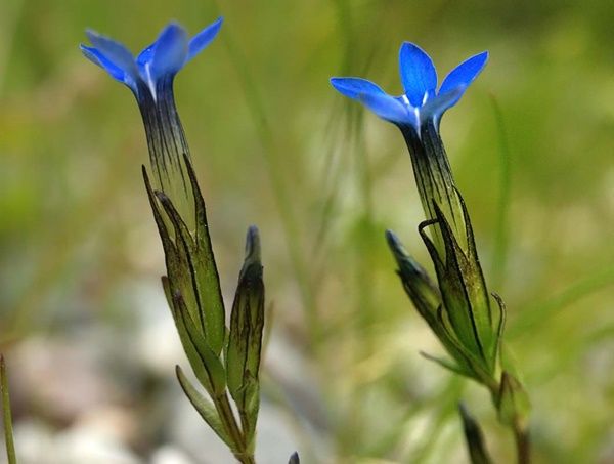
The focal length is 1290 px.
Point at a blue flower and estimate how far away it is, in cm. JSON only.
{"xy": [414, 89], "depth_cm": 12.6}
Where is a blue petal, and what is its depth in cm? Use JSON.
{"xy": [417, 74], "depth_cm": 12.6}
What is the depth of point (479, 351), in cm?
14.0
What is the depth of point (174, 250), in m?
0.135
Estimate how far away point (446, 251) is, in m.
0.134
